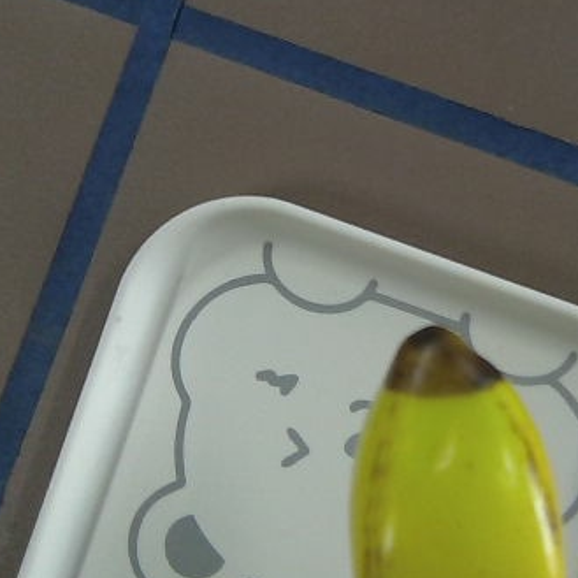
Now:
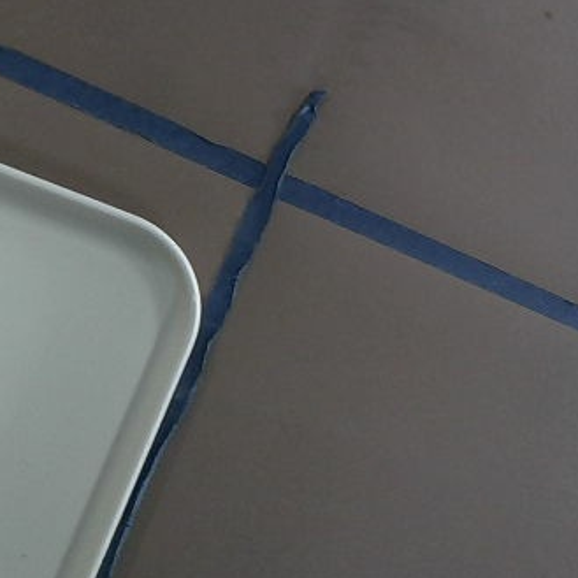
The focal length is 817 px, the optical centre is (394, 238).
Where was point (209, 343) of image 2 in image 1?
out of view
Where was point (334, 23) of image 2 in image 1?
out of view
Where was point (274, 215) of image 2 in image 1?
out of view
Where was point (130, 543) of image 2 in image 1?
out of view
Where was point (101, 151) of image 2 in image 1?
out of view
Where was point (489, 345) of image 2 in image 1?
out of view
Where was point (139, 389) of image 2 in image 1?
out of view
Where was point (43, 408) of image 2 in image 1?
out of view
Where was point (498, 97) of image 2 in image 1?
out of view
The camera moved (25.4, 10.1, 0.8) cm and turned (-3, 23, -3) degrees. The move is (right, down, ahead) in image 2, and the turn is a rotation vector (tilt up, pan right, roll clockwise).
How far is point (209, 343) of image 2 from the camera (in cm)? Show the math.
Same point in image 1: out of view, so can't triangulate
Depth by eye ≈ 29.6 cm
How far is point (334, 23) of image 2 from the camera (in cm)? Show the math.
Same point in image 1: out of view, so can't triangulate
Depth by eye ≈ 30.8 cm
